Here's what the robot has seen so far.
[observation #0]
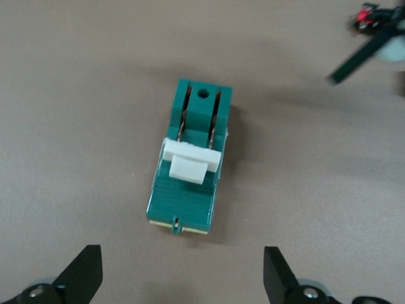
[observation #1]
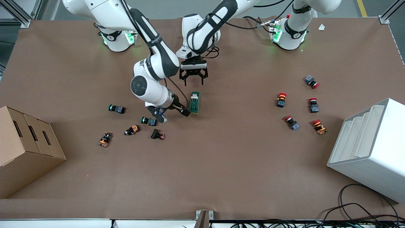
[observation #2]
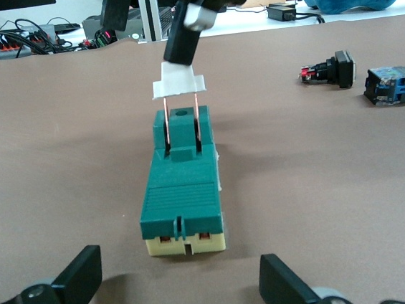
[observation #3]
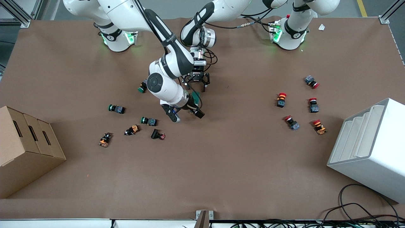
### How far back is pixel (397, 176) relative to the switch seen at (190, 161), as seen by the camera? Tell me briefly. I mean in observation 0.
Around 6 centimeters, I think.

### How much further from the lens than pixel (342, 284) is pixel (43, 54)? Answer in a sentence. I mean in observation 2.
That's about 55 centimeters.

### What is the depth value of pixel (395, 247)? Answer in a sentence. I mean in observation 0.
Pixel (395, 247) sits about 21 centimeters away.

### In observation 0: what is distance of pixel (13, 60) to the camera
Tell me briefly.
Close to 26 centimeters.

